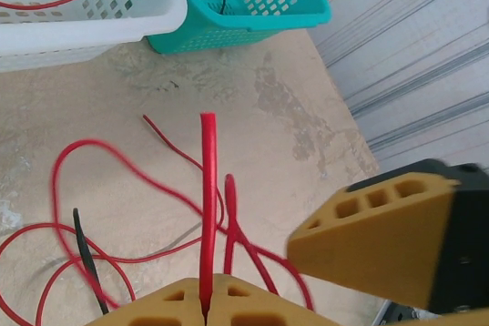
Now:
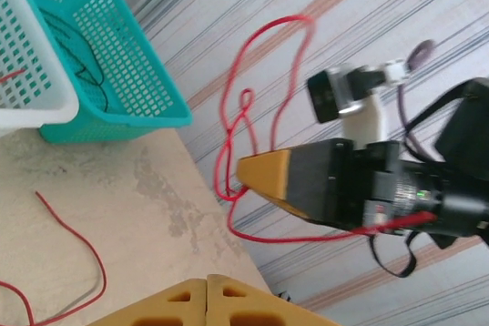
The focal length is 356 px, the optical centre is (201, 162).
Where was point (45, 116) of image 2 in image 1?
[148, 24]
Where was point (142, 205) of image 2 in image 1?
[263, 123]
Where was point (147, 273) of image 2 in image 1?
[267, 202]
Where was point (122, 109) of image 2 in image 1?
[242, 6]
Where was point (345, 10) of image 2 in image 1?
out of view
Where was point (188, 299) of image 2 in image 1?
on the gripper
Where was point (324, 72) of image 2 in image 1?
moved
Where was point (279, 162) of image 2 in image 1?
moved
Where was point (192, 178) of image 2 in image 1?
[323, 89]
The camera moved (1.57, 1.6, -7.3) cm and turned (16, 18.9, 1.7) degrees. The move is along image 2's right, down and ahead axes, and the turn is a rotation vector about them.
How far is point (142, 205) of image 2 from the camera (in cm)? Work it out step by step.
In image 1: (263, 123)
Lens distortion: small
Corrected for the turn = (263, 123) rotated by (-16, -18.9, -1.7) degrees = (144, 224)
Disparity in y = 224 - 205 = 19 px
Pixels from centre = 224 - 162 = 62 px
Depth = (focal length * move down - pixels from centre * move ahead) / disparity = (356 * 1.6 - 62 * (-7.3)) / 19 = (569.6 - (-452.6)) / 19 = 1022.2 / 19 = 53.8 cm
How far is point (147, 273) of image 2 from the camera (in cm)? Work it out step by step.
In image 1: (267, 202)
Lens distortion: small
Corrected for the turn = (267, 202) rotated by (-16, -18.9, -1.7) degrees = (151, 309)
Disparity in y = 309 - 273 = 36 px
Pixels from centre = 309 - 162 = 147 px
Depth = (focal length * move down - pixels from centre * move ahead) / disparity = (356 * 1.6 - 147 * (-7.3)) / 36 = (569.6 - (-1073.1)) / 36 = 1642.7 / 36 = 45.6 cm
